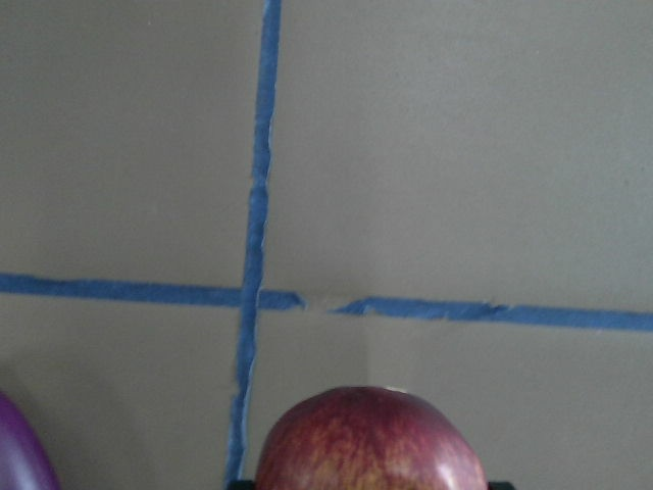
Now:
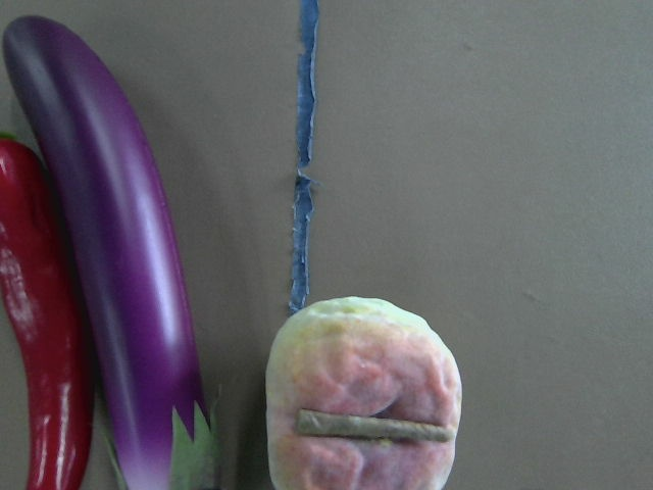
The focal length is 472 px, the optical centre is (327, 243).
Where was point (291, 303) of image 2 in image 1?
out of view
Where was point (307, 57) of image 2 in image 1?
[242, 397]
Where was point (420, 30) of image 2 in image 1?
[357, 371]
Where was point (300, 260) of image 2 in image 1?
out of view
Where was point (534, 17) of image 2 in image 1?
[468, 362]
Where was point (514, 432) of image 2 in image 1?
out of view
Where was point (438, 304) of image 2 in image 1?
out of view
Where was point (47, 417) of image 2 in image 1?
out of view
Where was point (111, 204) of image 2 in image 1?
out of view
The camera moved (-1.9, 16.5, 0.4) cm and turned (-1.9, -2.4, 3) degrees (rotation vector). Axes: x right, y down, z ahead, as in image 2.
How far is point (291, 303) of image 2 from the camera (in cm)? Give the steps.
Same point in image 1: out of view, so can't triangulate
Depth: about 22.2 cm
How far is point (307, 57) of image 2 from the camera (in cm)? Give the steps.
Same point in image 1: (242, 397)
Lens distortion: small
Without the rotation = (242, 397) rotated by (1.9, 2.4, -3) degrees = (271, 383)
Disparity in y = 383 - 57 = 326 px
Pixels from centre = 383 - 243 = 140 px
Depth = (focal length * move down - pixels from centre * move ahead) / disparity = (472 * 16.5 - 140 * 0.4) / 326 = (7788 - 56) / 326 = 7732 / 326 = 23.7 cm
